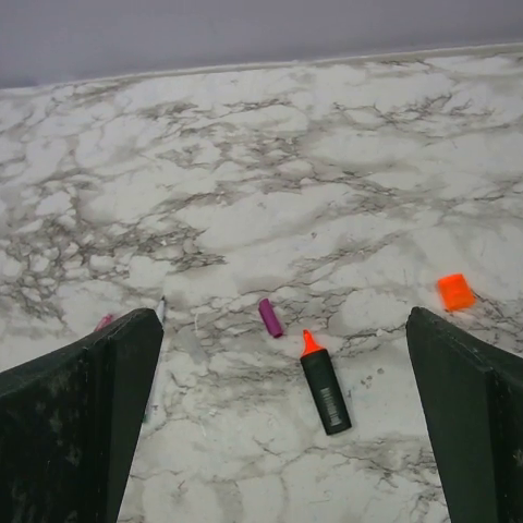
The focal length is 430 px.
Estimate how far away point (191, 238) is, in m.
0.514
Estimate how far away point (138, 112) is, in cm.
65.1
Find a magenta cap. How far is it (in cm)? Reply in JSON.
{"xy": [270, 317], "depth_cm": 43.4}
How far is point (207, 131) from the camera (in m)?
0.597
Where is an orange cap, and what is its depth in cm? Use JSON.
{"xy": [454, 291], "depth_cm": 40.3}
